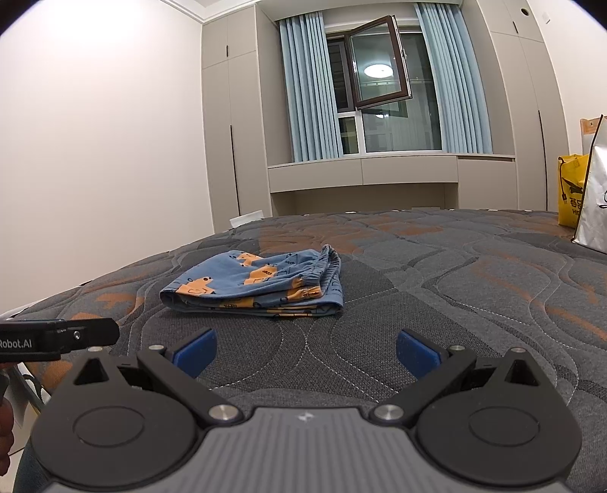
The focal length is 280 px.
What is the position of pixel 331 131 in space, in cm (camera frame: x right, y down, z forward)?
(19.9, -110.1, 217.3)

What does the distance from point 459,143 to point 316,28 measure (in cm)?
163.7

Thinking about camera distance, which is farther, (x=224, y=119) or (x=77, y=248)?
(x=224, y=119)

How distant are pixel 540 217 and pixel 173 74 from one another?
2.465 metres

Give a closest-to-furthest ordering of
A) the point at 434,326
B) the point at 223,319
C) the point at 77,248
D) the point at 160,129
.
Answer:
1. the point at 434,326
2. the point at 223,319
3. the point at 77,248
4. the point at 160,129

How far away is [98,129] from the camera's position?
3.771ft

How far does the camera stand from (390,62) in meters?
2.047

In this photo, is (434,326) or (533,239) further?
(533,239)

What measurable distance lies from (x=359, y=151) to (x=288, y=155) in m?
0.629

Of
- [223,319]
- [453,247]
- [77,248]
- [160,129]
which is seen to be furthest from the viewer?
[160,129]

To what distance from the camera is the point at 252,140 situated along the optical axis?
1934mm

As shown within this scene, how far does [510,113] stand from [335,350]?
2083 millimetres

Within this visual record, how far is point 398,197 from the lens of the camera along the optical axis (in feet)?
6.780

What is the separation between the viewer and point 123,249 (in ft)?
4.645

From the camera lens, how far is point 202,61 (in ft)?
6.077

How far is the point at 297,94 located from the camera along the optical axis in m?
2.151

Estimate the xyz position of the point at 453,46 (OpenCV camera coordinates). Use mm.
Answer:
(1251, -1852, 1635)

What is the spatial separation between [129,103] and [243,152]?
37.03 inches

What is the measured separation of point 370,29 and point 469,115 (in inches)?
45.94

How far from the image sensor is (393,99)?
1897 mm

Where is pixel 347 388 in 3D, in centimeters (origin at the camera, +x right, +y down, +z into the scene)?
(2.9, 9.1, 19.0)

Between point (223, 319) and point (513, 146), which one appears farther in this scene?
point (513, 146)

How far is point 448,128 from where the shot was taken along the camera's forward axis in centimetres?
187.8
